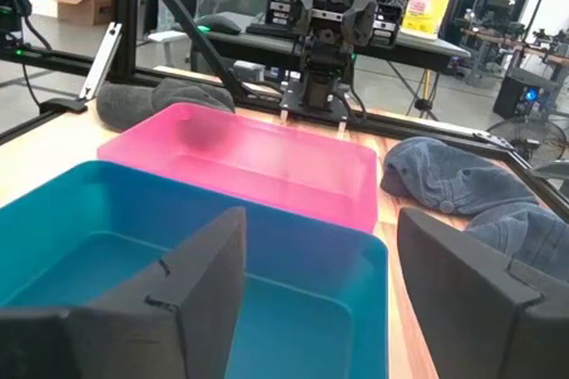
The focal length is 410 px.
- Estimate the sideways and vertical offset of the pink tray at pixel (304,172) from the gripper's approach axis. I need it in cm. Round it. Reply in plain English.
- Go 1 cm to the right and 15 cm down.
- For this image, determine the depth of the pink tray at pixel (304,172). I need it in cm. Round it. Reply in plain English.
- 51 cm or so.
